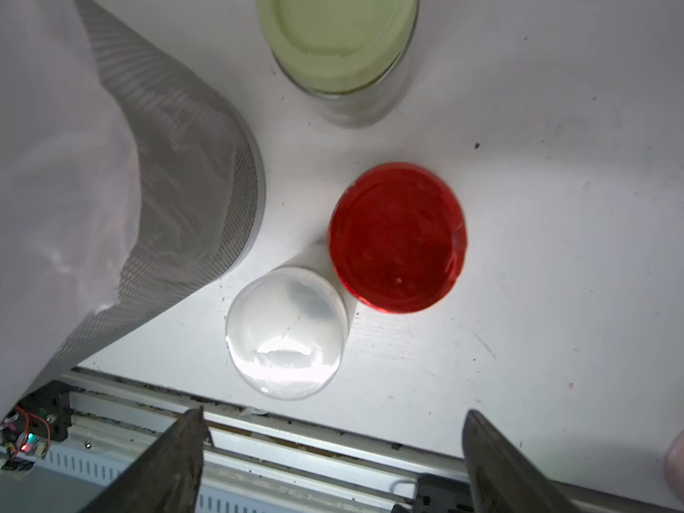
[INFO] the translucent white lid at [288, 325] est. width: 6 cm.
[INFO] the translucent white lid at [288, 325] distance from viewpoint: 15 cm.
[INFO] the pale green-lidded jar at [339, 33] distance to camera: 15 cm.
